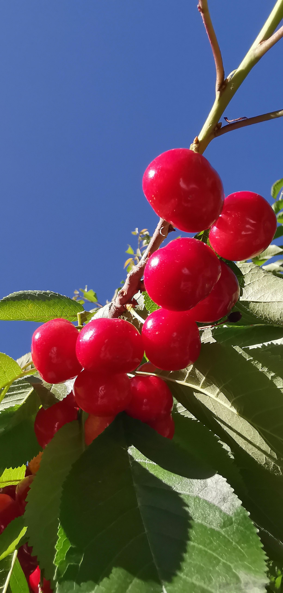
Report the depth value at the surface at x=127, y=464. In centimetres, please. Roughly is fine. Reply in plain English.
The surface at x=127, y=464 lies at roughly 14 cm from the camera.
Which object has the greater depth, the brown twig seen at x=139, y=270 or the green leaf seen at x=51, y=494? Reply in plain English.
Measured from the camera, the farther of the brown twig seen at x=139, y=270 and the green leaf seen at x=51, y=494 is the brown twig.
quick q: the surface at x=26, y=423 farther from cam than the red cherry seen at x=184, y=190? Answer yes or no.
Yes.
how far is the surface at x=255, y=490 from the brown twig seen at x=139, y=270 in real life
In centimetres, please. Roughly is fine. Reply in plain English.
The actual distance between the brown twig seen at x=139, y=270 and the surface at x=255, y=490 is close to 8 cm.
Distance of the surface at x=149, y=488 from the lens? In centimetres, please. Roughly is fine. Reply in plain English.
The camera's distance to the surface at x=149, y=488 comes out to 13 cm.
